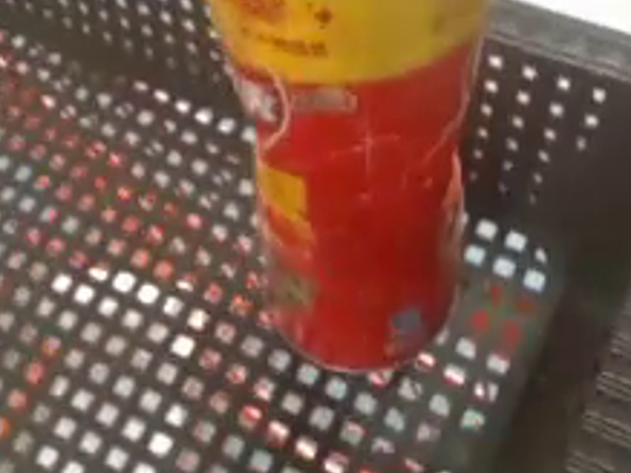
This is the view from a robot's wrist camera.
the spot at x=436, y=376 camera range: 13 inches.
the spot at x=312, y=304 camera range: 11 inches.
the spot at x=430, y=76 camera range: 7 inches.
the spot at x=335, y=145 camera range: 8 inches.
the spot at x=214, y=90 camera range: 15 inches.
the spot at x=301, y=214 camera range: 9 inches.
